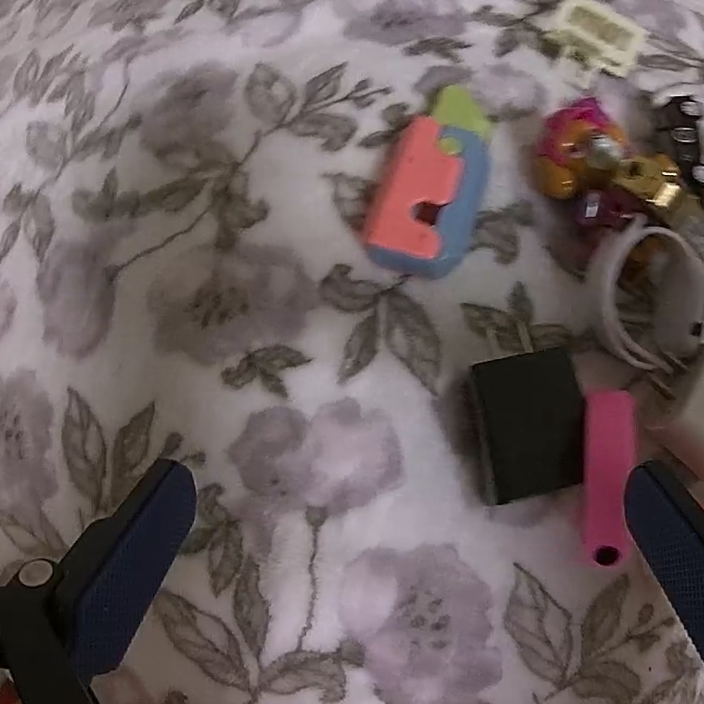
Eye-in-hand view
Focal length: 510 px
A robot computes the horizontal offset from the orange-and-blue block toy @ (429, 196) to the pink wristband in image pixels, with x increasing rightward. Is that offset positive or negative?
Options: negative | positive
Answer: positive
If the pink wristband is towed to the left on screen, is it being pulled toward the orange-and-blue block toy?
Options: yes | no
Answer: yes
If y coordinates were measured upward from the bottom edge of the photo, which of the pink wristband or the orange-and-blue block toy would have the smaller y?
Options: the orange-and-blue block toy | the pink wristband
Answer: the pink wristband
